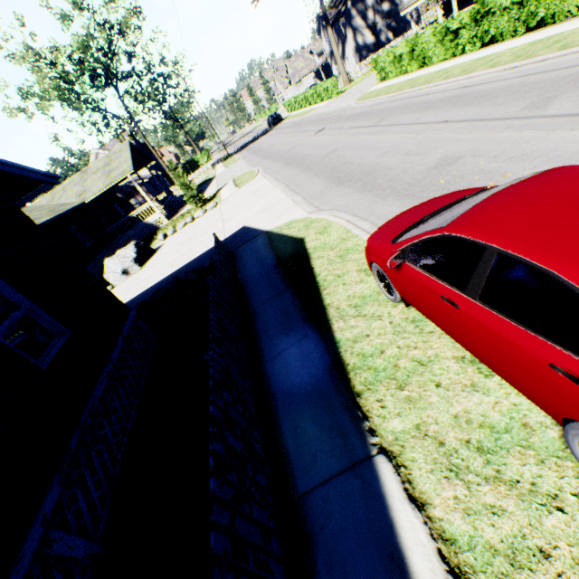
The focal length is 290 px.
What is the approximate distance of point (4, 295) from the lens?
195 inches

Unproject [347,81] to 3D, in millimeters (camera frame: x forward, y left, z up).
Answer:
(35750, -7206, 25639)

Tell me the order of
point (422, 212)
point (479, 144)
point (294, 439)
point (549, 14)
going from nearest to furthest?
point (294, 439) → point (422, 212) → point (479, 144) → point (549, 14)

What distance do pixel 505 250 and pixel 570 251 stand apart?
1.26ft

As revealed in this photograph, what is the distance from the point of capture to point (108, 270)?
1611 cm

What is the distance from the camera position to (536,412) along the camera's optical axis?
8.78ft

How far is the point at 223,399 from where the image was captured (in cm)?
347

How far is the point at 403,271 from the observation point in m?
3.58

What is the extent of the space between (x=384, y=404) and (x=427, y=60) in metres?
22.5

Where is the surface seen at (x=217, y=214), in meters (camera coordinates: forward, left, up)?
(16.84, 4.18, 4.34)

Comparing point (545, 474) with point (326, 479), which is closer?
point (545, 474)

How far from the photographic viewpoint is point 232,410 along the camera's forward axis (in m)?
3.45

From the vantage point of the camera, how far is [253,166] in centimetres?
2391

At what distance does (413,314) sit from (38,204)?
106 ft

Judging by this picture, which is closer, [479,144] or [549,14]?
[479,144]

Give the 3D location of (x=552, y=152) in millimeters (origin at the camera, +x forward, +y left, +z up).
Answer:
(5641, -5121, 2670)

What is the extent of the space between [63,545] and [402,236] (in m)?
5.81

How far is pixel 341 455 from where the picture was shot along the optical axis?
128 inches

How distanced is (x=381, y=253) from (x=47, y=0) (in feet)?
118

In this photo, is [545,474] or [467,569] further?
[545,474]

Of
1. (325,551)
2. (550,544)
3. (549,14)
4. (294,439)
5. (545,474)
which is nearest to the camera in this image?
(550,544)

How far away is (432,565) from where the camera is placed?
7.50ft

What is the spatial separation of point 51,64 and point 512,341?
40.1m
